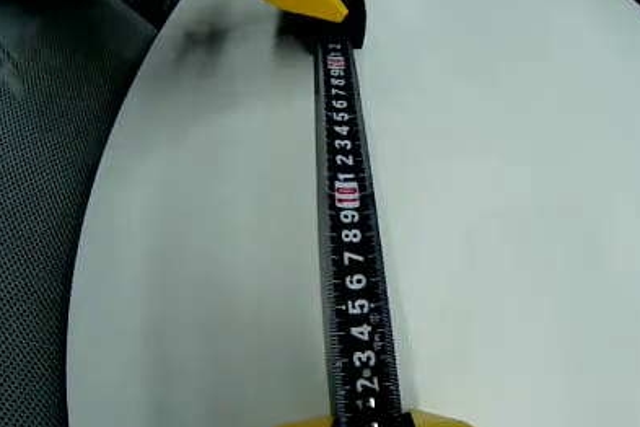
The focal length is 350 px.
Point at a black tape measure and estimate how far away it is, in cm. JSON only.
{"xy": [360, 346], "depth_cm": 12.4}
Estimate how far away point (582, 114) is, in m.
0.17
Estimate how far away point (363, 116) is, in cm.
18.0
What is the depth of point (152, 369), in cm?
13.7
